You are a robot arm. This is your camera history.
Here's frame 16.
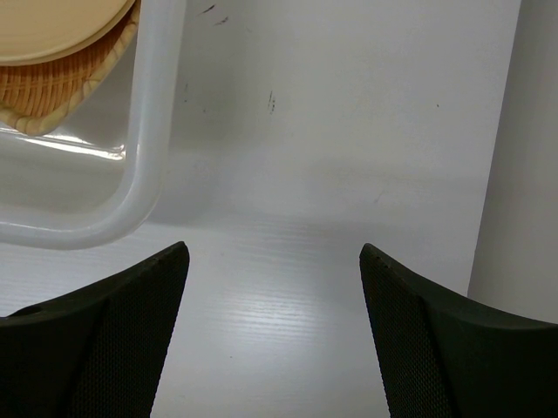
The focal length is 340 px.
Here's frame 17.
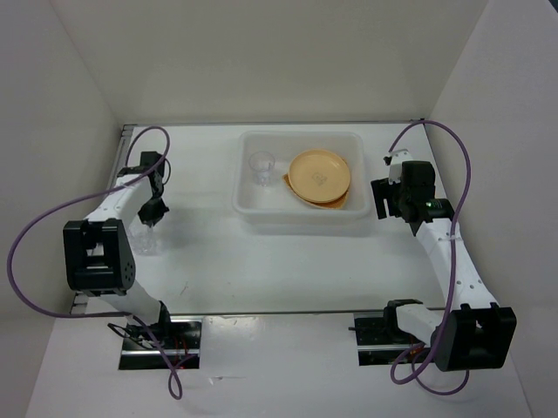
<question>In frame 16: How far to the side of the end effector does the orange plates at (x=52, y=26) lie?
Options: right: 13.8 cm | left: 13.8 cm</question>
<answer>left: 13.8 cm</answer>
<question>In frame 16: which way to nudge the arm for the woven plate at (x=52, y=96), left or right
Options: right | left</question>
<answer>left</answer>
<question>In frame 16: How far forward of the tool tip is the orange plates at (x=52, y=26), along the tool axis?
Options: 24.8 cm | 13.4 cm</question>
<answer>13.4 cm</answer>
